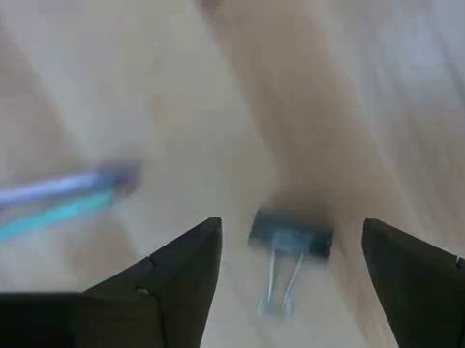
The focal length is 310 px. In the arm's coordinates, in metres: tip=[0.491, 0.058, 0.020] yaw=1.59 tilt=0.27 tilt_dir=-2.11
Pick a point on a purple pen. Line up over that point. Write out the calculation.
Purple pen: pixel (41, 193)
Going straight down, the gripper lands at: (301, 204)
Error right in the image ≈ -0.136 m
Error up in the image ≈ -0.003 m
Image right, in the arm's axes = (cos(yaw), sin(yaw)) = (cos(1.59), sin(1.59)) = (-0.019, 1.000)
Image up, in the arm's axes = (-sin(yaw), cos(yaw)) = (-1.000, -0.019)
Move = error right × image right + error up × image up = -0.136 × (-0.019, 1.000) + (-0.003) × (-1.000, -0.019) = (0.006, -0.136) m
New position = tip + move = (0.491, 0.058) + (0.006, -0.136) = (0.497, -0.078) m
Distance to move = √(0.006² + (-0.136)²) = 0.136 m
Lined up already (within 0.02 m)? 0.136 ≥ 0.02, so no
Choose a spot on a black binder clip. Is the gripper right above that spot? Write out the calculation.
Black binder clip: pixel (290, 237)
Going straight down, the gripper lands at: (301, 204)
Error right in the image ≈ -0.004 m
Error up in the image ≈ -0.014 m
Image right, in the arm's axes = (cos(yaw), sin(yaw)) = (cos(1.59), sin(1.59)) = (-0.019, 1.000)
Image up, in the arm's axes = (-sin(yaw), cos(yaw)) = (-1.000, -0.019)
Move = error right × image right + error up × image up = -0.004 × (-0.019, 1.000) + (-0.014) × (-1.000, -0.019) = (0.014, -0.004) m
New position = tip + move = (0.491, 0.058) + (0.014, -0.004) = (0.505, 0.054) m
Distance to move = √(0.014² + (-0.004)²) = 0.015 m
Lined up (within 0.02 m)? 0.015 < 0.02, so yes
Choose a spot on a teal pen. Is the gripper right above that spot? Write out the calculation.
Teal pen: pixel (29, 222)
Going straight down, the gripper lands at: (301, 204)
Error right in the image ≈ -0.146 m
Error up in the image ≈ -0.021 m
Image right, in the arm's axes = (cos(yaw), sin(yaw)) = (cos(1.59), sin(1.59)) = (-0.019, 1.000)
Image up, in the arm's axes = (-sin(yaw), cos(yaw)) = (-1.000, -0.019)
Move = error right × image right + error up × image up = -0.146 × (-0.019, 1.000) + (-0.021) × (-1.000, -0.019) = (0.024, -0.146) m
New position = tip + move = (0.491, 0.058) + (0.024, -0.146) = (0.515, -0.088) m
Distance to move = √(0.024² + (-0.146)²) = 0.148 m
Lined up (within 0.02 m)? 0.148 ≥ 0.02, so no
